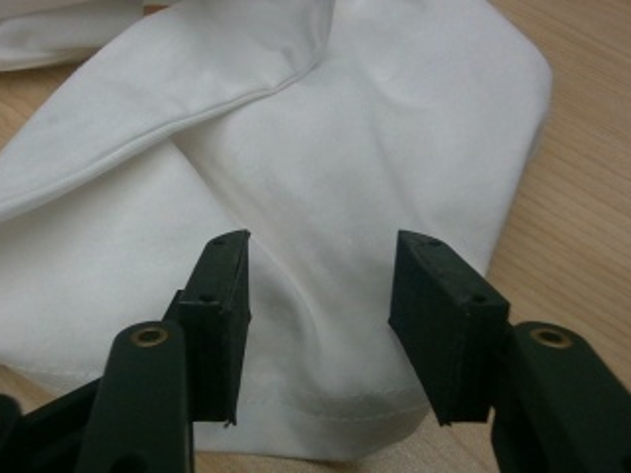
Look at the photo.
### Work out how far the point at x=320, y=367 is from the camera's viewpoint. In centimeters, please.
~9.2cm.

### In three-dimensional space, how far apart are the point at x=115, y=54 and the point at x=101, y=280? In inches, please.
~2.8in.

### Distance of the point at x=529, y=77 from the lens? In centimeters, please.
~14.5cm.

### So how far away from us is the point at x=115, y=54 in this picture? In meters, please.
~0.124m.

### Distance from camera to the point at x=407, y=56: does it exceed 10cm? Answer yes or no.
Yes.

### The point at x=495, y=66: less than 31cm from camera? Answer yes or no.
Yes.

